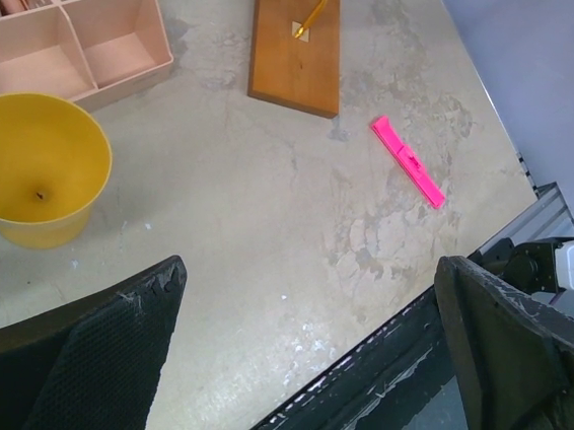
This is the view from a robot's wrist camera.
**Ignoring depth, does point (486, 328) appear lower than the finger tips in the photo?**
Yes.

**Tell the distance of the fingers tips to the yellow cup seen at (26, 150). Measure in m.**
0.280 m.

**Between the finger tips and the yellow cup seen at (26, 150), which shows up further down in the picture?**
The finger tips.

